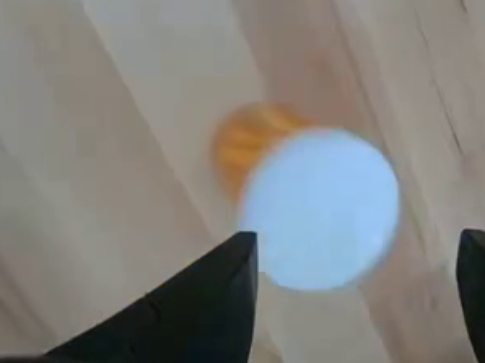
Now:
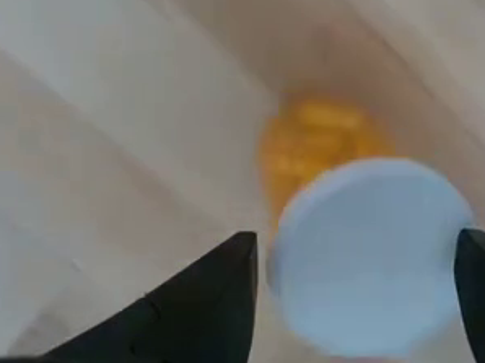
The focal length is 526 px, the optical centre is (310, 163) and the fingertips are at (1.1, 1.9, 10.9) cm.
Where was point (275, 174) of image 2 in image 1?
[228, 163]
